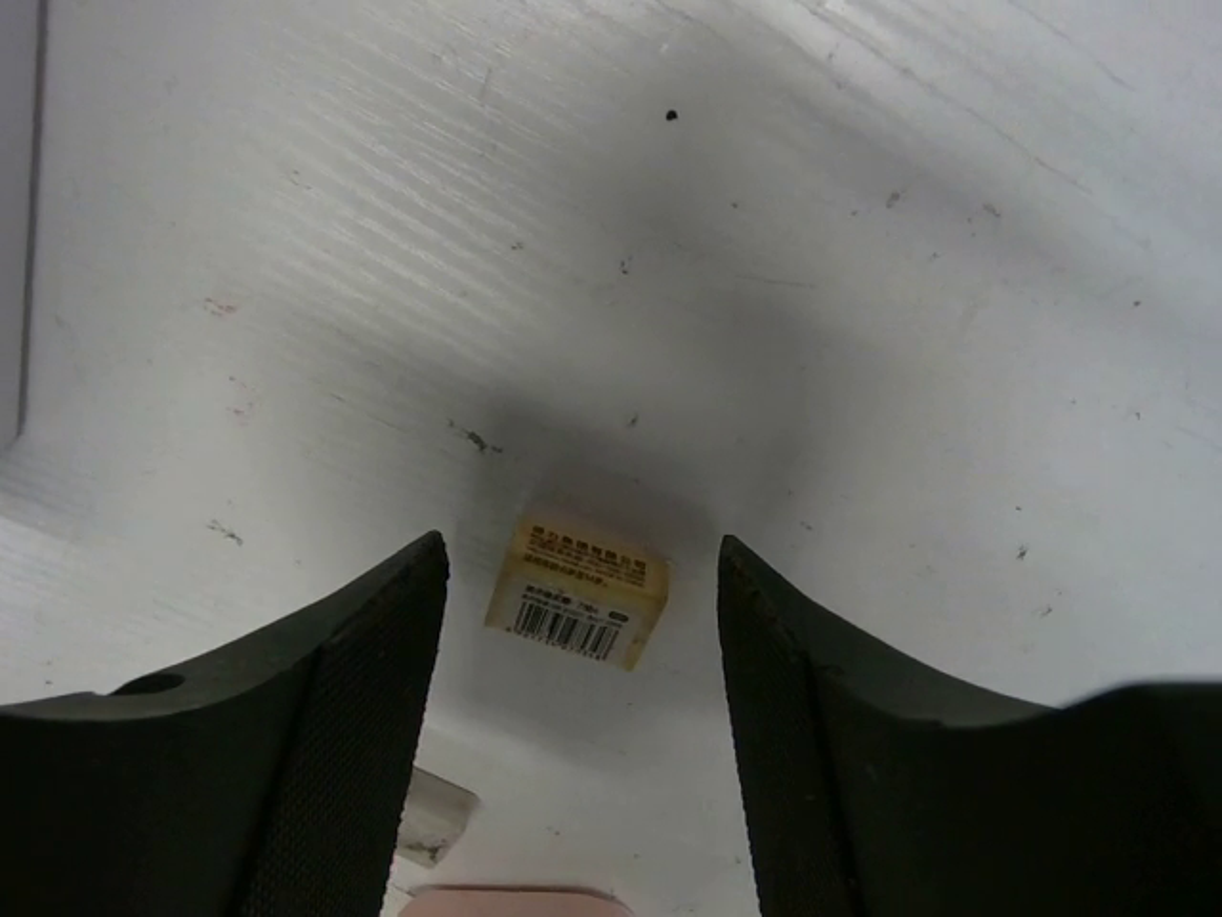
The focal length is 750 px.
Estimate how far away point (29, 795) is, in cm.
4.7
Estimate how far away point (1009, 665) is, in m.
0.161
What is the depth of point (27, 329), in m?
0.139
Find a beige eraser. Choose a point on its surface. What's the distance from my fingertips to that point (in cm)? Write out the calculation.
Where the fingertips would meet: pixel (579, 553), depth ≈ 14.9 cm
Beige eraser: pixel (579, 591), depth ≈ 14.4 cm
Forward = object depth − fingertip depth = 14.4 − 14.9 = -0.5 cm
Right of the fingertips ≈ 0.0 cm
Down from the fingertips ≈ 0.7 cm
Distance = √(forward² + right² + down²) = √((-0.5)² + 0.0² + 0.7²) = 0.9 cm
